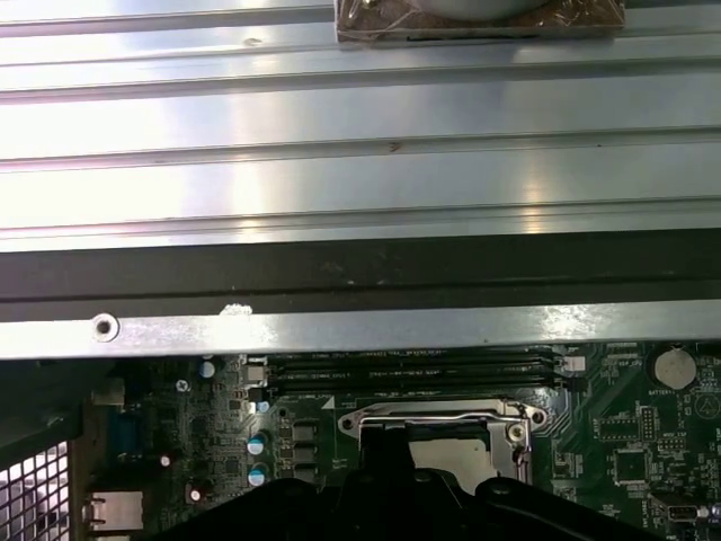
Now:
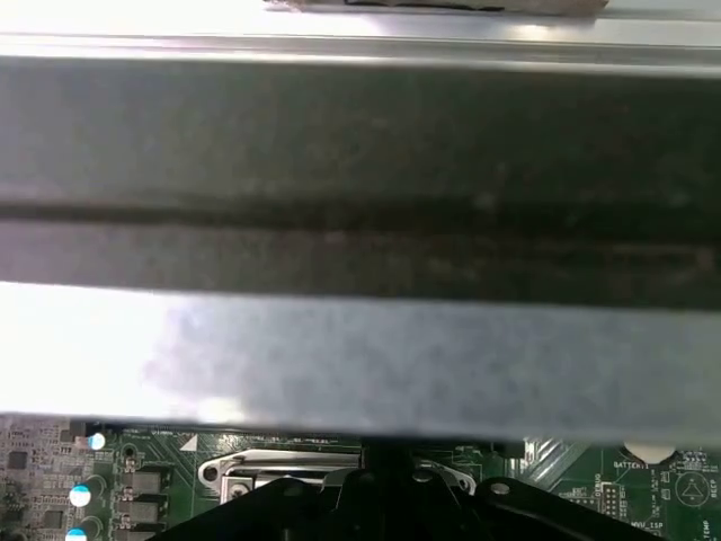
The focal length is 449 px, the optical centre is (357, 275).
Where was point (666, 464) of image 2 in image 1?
[687, 389]
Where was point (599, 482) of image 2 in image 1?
[639, 406]
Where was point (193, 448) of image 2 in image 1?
[331, 406]
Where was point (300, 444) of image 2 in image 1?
[413, 396]
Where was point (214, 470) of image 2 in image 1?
[349, 421]
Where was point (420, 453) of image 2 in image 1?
[504, 396]
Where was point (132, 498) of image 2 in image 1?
[290, 447]
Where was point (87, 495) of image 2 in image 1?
[260, 446]
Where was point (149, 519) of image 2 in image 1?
[307, 459]
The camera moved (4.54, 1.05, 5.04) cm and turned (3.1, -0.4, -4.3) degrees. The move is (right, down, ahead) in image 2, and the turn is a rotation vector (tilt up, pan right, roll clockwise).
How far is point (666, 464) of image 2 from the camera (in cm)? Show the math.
Same point in image 1: (687, 389)
Lens distortion: small
Corrected for the turn = (687, 389) rotated by (-3.1, 0.4, 4.3) degrees = (687, 441)
Shift in y = 441 - 464 = -23 px
Pixels from centre = 441 - 275 = 166 px
Depth = (focal length × move down - pixels from centre × move ahead) / shift = (449 × 1.05 - 166 × 5.04) / (-23) = (471.45 - 836.64) / (-23) = -365.19 / (-23) = 15.9 cm
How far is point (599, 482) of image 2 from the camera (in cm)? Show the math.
Same point in image 1: (639, 406)
Lens distortion: small
Corrected for the turn = (639, 406) rotated by (-3.1, 0.4, 4.3) degrees = (637, 455)
Shift in x = 637 - 599 = 38 px
Pixels from centre = 637 - 357 = 280 px
Depth = (focal length × move right - pixels from centre × move ahead) / shift = (449 × 4.54 - 280 × 5.04) / 38 = (2038.46 - 1411.2) / 38 = 627.26 / 38 = 16.5 cm
